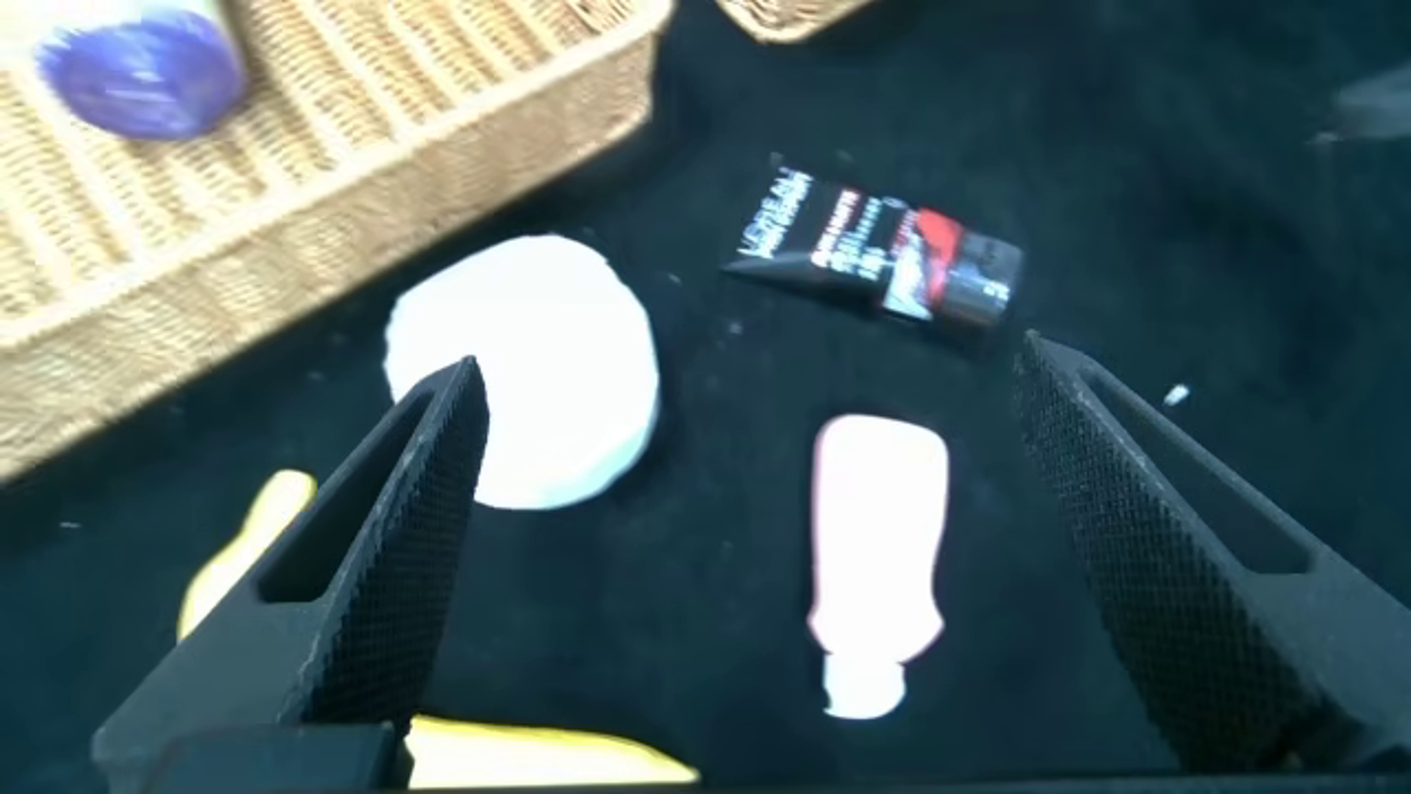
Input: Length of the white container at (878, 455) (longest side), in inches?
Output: Somewhere around 4.5 in.
